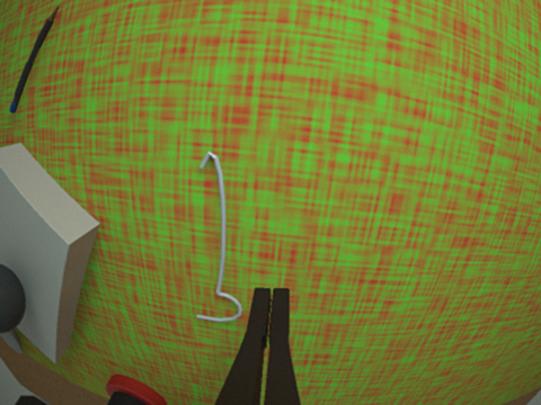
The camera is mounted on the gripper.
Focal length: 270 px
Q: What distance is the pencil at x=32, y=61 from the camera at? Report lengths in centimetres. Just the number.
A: 14.7
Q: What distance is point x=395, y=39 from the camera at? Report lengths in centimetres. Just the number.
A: 13.4
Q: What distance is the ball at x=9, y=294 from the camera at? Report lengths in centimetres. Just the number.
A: 14.5
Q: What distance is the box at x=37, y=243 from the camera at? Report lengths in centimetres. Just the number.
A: 15.8
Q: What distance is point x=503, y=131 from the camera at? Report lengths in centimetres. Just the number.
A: 14.2
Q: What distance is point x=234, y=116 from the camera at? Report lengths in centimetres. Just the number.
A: 15.9
